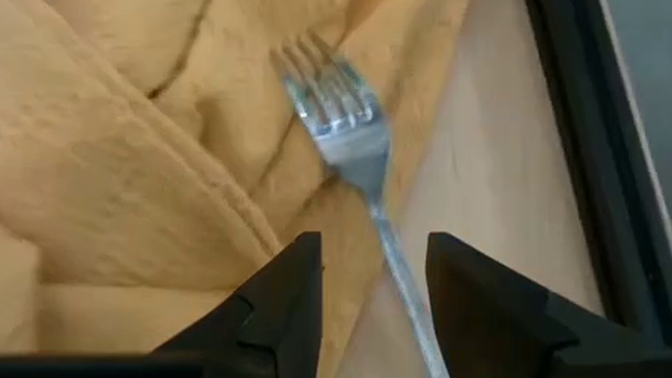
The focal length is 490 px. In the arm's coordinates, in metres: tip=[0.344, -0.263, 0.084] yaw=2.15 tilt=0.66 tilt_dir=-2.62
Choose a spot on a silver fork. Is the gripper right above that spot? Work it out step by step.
Silver fork: pixel (353, 147)
Going straight down, the gripper lands at: (345, 287)
Offset right in the picture ≈ 0.002 m
Offset up in the picture ≈ 0.049 m
Picture right, in the arm's axes = (cos(yaw), sin(yaw)) = (cos(2.15), sin(2.15)) = (-0.547, 0.837)
Picture up, in the arm's axes = (-sin(yaw), cos(yaw)) = (-0.837, -0.547)
Move = offset right * picture right + offset up * picture up = 0.002 * (-0.547, 0.837) + 0.049 * (-0.837, -0.547) = (-0.042, -0.025) m
Target = tip + move = (0.344, -0.263) + (-0.042, -0.025) = (0.302, -0.288) m
Distance to move = sqrt((-0.042)^2 + (-0.025)^2) = 0.049 m
Lined up (within 0.02 m)? 0.049 >= 0.02, so no
